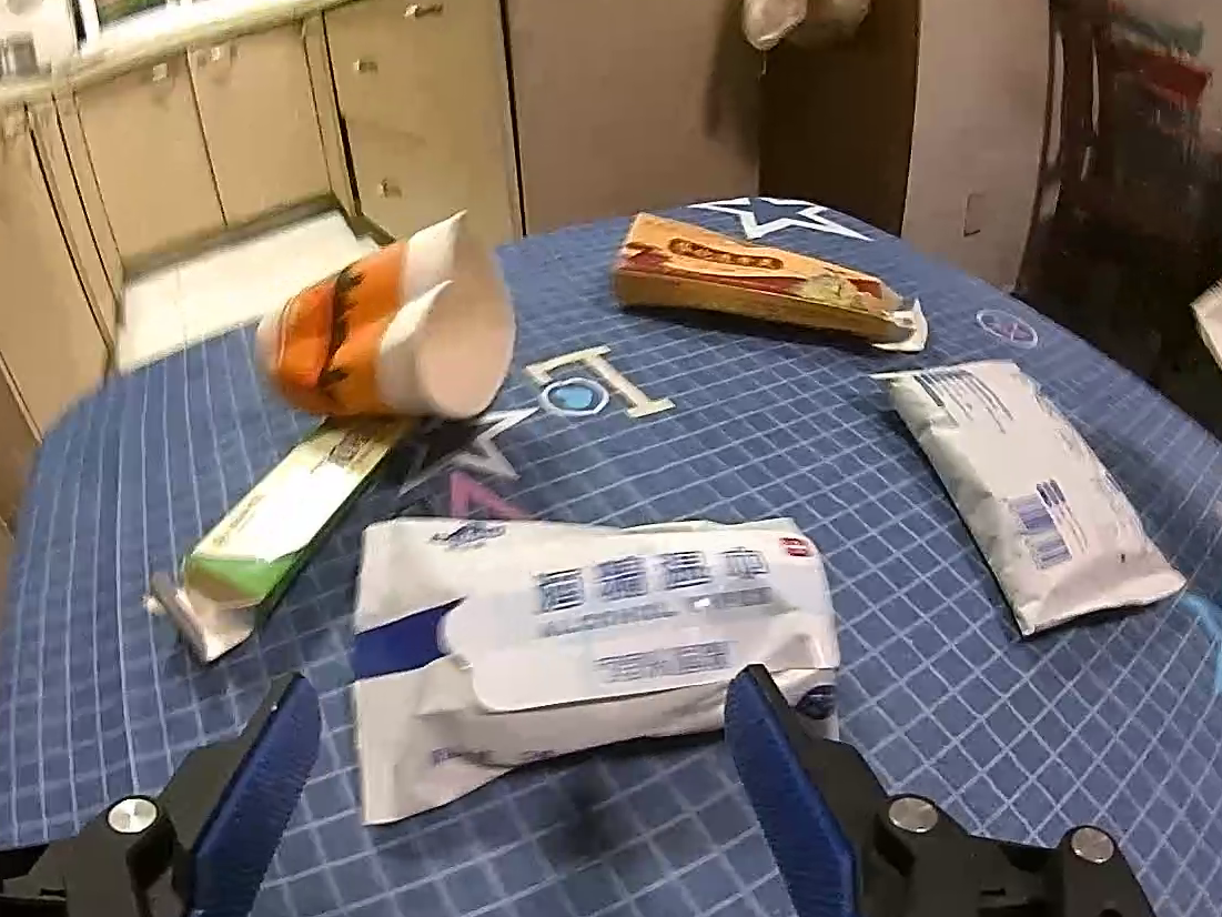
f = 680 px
Input: If a robot misplaced the tipped orange paper cup onto the white pouch's location, which direction in the image fixes it, right or left?
Output: left
Input: Which direction, left or right, would you tug the green-and-white carton seen at (x=290, y=526) to get it nearer the middle of the image?
Output: right
Input: If someone pokes the right side of the tipped orange paper cup from the camera's perspective, does it slide farther or closer with respect to the white pouch?
Output: farther
Input: Rejecting the object shown higher in the frame, which of the white pouch or the tipped orange paper cup would be chosen?
Output: the white pouch
Input: Cutting away the image from the bottom up, is the tipped orange paper cup gone before the white pouch?
Output: no
